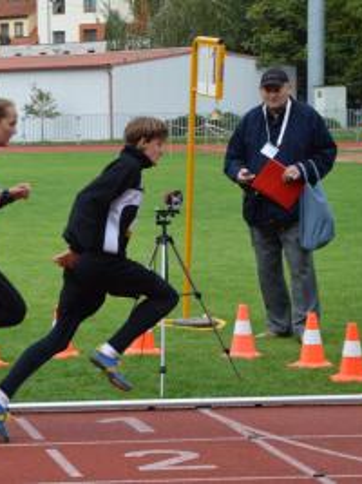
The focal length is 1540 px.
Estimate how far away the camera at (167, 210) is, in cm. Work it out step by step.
Endpoints: (180, 190), (158, 225)
True span ≈ 28.2 cm
Span in pixels = √((180 − 158)² + (225 − 190)²) = 41 px
Depth = focal length × true span / span in pixels = 1540 × 28.2 / 41 = 1059.2 cm
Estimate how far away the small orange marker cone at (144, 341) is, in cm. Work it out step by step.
Endpoints: (124, 352), (160, 352)
True span ≈ 27.7 cm
Span in pixels = 160 − 124 = 36 px
Depth = focal length × true span / span in pixels = 1540 × 27.7 / 36 = 1184.9 cm
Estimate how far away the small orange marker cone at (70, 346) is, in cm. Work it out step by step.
Endpoints: (57, 308), (58, 359)
True span ≈ 39.2 cm
Span in pixels = √((58 − 57)² + (359 − 308)²) = 51 px
Depth = focal length × true span / span in pixels = 1540 × 39.2 / 51 = 1183.7 cm
